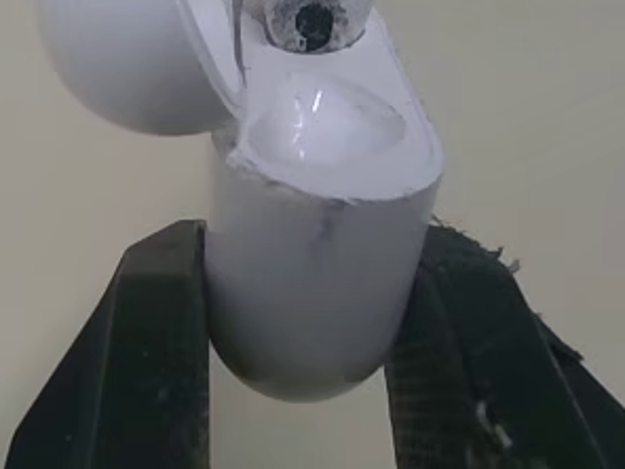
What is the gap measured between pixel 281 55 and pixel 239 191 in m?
0.01

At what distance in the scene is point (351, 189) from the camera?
66 millimetres

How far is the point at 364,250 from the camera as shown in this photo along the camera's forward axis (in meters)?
0.07

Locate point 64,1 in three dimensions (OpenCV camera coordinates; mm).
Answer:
(-20, -19, 64)

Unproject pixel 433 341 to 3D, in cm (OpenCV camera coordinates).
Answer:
(1.0, 0.9, 7.3)

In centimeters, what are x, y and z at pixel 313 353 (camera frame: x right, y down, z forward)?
(0.0, 1.1, 7.7)

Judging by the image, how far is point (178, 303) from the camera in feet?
0.23

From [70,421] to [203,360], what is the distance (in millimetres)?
11

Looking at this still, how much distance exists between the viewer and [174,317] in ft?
0.23

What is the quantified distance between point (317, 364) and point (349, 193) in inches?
0.77

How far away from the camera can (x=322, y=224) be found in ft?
0.22

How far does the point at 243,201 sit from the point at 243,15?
0.069 feet

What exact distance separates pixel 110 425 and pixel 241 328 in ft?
0.06

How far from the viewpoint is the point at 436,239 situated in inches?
3.19

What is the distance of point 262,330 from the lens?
7.6 centimetres

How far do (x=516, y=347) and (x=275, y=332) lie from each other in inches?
0.81

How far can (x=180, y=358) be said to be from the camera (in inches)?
2.60

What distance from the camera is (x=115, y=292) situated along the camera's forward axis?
73 millimetres
